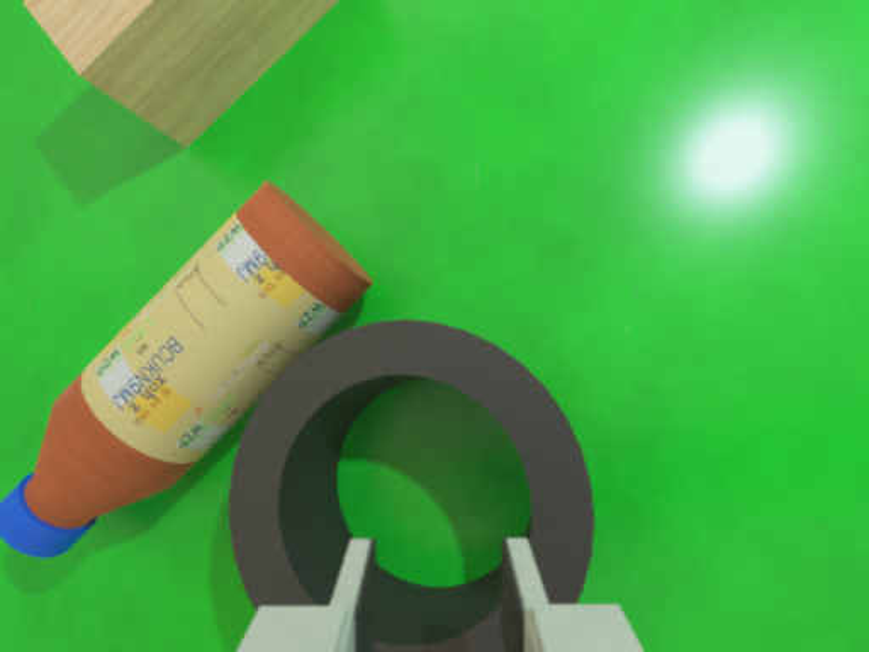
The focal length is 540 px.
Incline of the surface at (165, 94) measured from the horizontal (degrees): 90°
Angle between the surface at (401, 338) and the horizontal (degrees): 0°
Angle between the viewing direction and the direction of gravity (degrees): 14°
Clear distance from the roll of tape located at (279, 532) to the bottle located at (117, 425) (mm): 9 millimetres
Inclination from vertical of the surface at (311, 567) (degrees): 0°
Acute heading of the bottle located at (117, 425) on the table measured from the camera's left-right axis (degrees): 44°
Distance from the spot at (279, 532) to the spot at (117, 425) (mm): 65 millimetres
